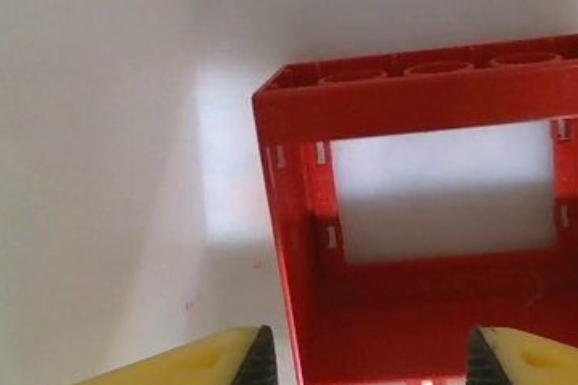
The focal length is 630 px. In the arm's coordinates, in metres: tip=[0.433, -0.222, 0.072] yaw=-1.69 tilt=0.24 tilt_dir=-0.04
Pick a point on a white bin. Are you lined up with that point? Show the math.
White bin: pixel (36, 63)
Where the gripper would land: (374, 235)
Gap right in the picture ≈ -0.074 m
Gap up in the picture ≈ 0.040 m
Picture right, in the arm's axes = (cos(yaw), sin(yaw)) = (cos(-1.69), sin(-1.69)) = (-0.119, -0.993)
Picture up, in the arm's axes = (-sin(yaw), cos(yaw)) = (0.993, -0.119)
Move = gap right × picture right + gap up × picture up = -0.074 × (-0.119, -0.993) + 0.040 × (0.993, -0.119) = (0.049, 0.069) m
New position = tip + move = (0.433, -0.222) + (0.049, 0.069) = (0.482, -0.153) m
Distance to move = √(0.049² + 0.069²) = 0.085 m
Lined up (within 0.02 m)? 0.085 ≥ 0.02, so no
